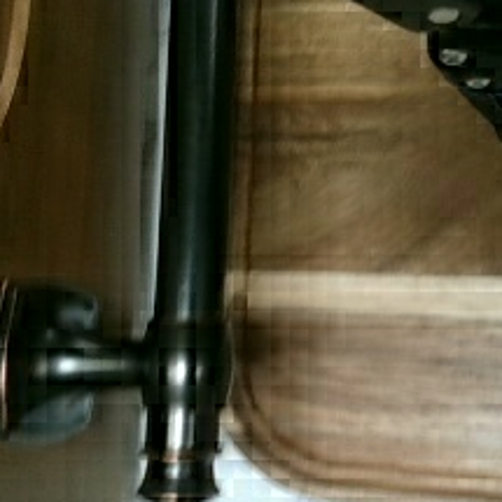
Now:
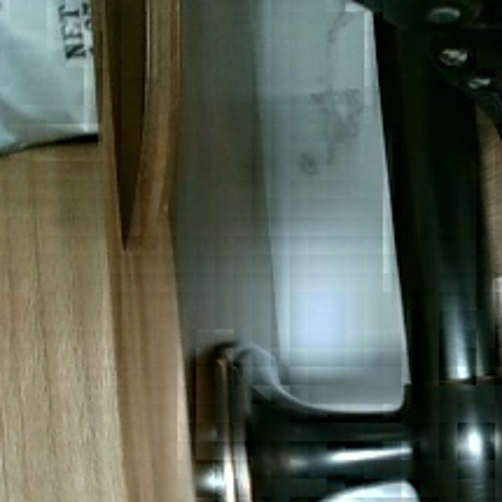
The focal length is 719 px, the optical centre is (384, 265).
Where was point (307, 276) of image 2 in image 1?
hidden
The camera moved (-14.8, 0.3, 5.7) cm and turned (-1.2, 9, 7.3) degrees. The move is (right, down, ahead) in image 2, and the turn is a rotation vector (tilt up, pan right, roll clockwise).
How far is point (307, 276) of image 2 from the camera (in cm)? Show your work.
Same point in image 1: hidden, so can't triangulate
Estimated depth ≈ 24.1 cm
